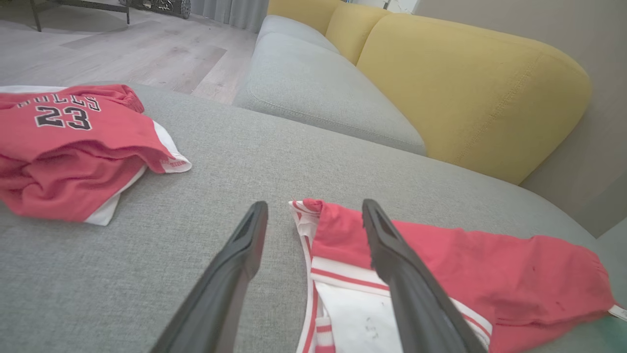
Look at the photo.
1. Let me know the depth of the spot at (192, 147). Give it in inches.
roughly 10.5 inches
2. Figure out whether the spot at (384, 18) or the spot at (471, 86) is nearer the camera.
the spot at (471, 86)
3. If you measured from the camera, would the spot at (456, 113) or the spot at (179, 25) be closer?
the spot at (456, 113)
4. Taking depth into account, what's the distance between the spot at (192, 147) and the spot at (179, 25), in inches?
roughly 108.2 inches
